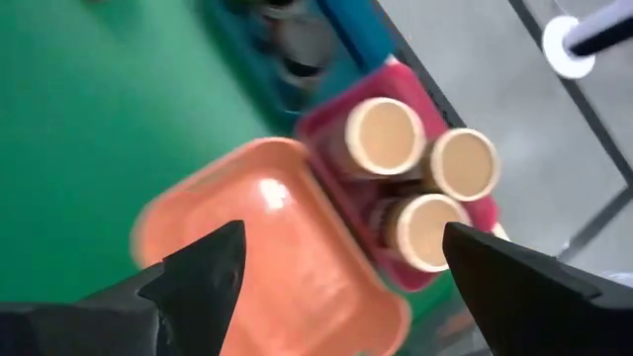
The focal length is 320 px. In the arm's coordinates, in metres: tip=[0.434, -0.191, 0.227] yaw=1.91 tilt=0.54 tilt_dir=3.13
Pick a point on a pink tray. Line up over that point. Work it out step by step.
Pink tray: pixel (321, 125)
Where the gripper would land: (283, 227)
Offset right in the image ≈ 0.027 m
Offset up in the image ≈ 0.090 m
Image right, in the arm's axes = (cos(yaw), sin(yaw)) = (cos(1.91), sin(1.91)) = (-0.333, 0.943)
Image up, in the arm's axes = (-sin(yaw), cos(yaw)) = (-0.943, -0.333)
Move = offset right × image right + offset up × image up = 0.027 × (-0.333, 0.943) + 0.090 × (-0.943, -0.333) = (-0.094, -0.005) m
Goal = tip + move = (0.434, -0.191) + (-0.094, -0.005) = (0.340, -0.196) m
Distance to move = √((-0.094)² + (-0.005)²) = 0.094 m
Already lined up (within 0.02 m)? 0.094 ≥ 0.02, so no
